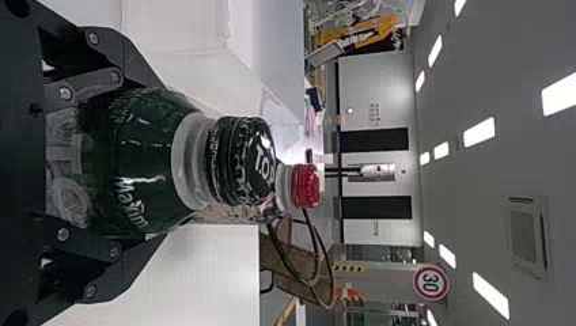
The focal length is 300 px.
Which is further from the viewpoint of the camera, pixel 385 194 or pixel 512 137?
pixel 385 194

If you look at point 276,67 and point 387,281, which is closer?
point 276,67

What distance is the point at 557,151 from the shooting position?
2.715 meters

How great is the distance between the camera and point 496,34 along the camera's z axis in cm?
391.2

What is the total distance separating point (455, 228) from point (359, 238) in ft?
14.657

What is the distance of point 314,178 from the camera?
0.250 meters

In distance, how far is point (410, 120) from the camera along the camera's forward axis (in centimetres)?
970.9

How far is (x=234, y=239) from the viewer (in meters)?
0.437

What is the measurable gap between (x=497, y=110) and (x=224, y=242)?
15.039ft

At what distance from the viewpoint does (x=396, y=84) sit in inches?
388.29

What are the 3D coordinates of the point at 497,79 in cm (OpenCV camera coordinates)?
(273.9, -109.9, 390.4)

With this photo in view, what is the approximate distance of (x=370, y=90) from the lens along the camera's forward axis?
1007.1 centimetres

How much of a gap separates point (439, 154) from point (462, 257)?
2.523 metres

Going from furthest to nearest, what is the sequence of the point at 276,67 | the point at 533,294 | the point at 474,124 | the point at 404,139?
the point at 404,139, the point at 474,124, the point at 533,294, the point at 276,67

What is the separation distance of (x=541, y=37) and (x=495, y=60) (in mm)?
1067

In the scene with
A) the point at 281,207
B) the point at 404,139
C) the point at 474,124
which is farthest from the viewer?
the point at 404,139

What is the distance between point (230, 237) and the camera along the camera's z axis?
42.6 centimetres

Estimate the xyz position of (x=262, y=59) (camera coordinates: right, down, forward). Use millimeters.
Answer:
(-48, -167, 478)

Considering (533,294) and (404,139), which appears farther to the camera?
(404,139)

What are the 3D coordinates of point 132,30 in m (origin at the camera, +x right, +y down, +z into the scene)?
(-0.123, -0.101, 0.224)

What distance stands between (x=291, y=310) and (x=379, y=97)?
26.268ft

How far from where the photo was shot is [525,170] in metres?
3.273

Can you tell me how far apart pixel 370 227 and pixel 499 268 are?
19.909 feet
